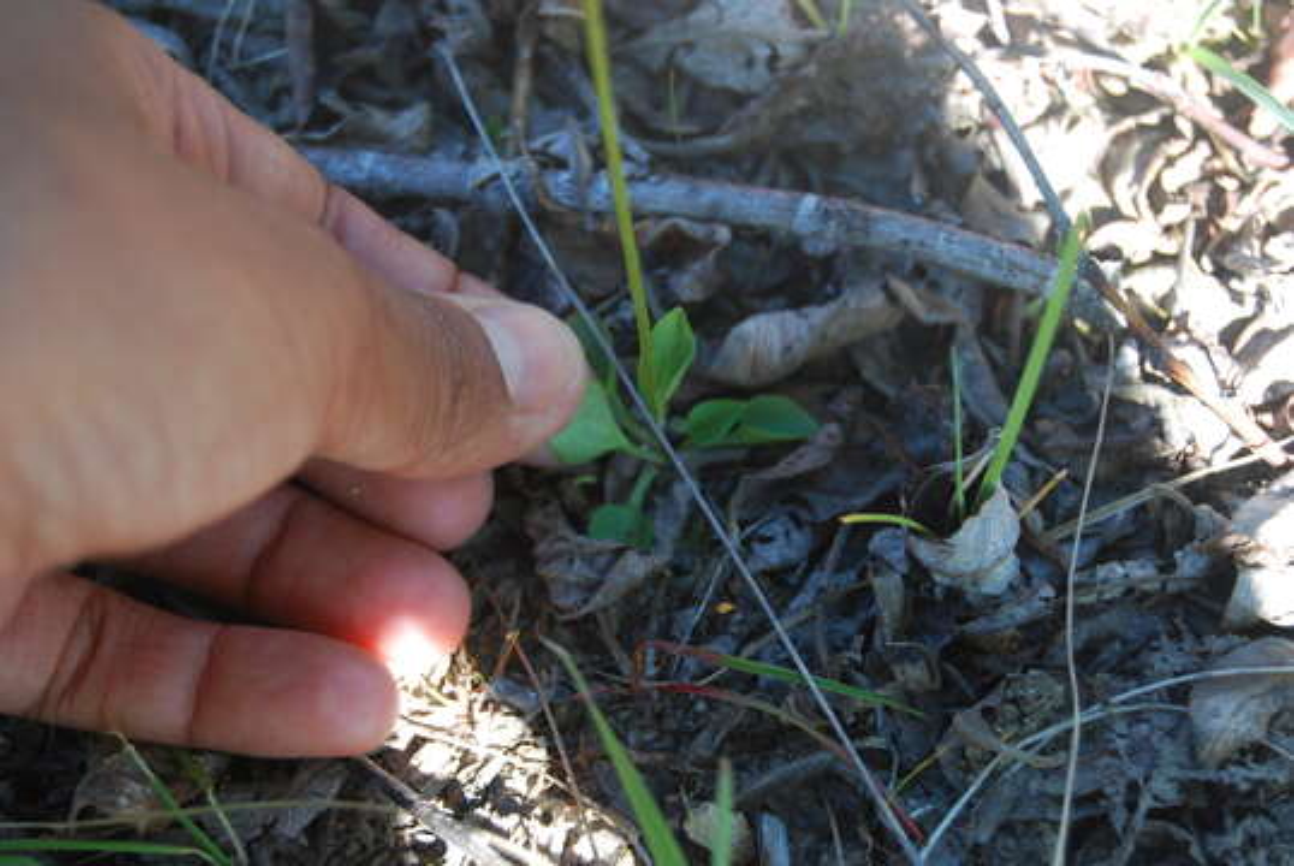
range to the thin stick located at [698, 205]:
34cm
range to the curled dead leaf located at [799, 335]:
32cm
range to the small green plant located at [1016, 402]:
26cm
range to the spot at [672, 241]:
34cm
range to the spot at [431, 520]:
31cm
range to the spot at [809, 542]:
31cm
